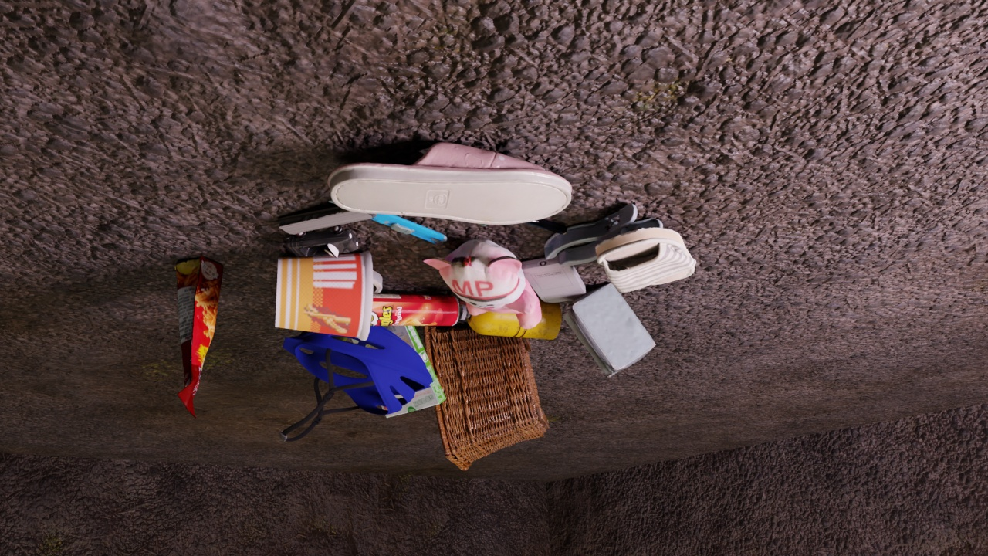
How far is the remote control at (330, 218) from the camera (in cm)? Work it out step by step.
Opposite edges: (284, 232), (370, 214)
Actual size parallel to the image plane ≈ 10.9 cm
Size in the image = sqrt((370 - 284)^2 + (232 - 214)^2) = 88 px
Focal length ≈ 710 px
Depth = focal length * actual size / size in the image = 710 * 10.9 / 88 = 87.9 cm
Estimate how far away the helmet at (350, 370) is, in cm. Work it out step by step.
Opposite edges: (287, 427), (427, 388)
Actual size parallel to the image plane ≈ 22.9 cm
Size in the image = sqrt((427 - 287)^2 + (427 - 388)^2) = 145 px
Depth = focal length * actual size / size in the image = 710 * 22.9 / 145 = 112.1 cm
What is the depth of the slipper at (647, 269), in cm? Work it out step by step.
Opposite edges: (604, 270), (687, 247)
Actual size parallel to the image plane ≈ 12.0 cm
Size in the image = sqrt((687 - 604)^2 + (270 - 247)^2) = 86 px
Depth = focal length * actual size / size in the image = 710 * 12.0 / 86 = 99.1 cm
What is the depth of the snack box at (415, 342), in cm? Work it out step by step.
Opposite edges: (409, 326), (406, 413)
Actual size parallel to the image plane ≈ 15.2 cm
Size in the image = sqrt((409 - 406)^2 + (413 - 326)^2) = 87 px
Depth = focal length * actual size / size in the image = 710 * 15.2 / 87 = 124.0 cm
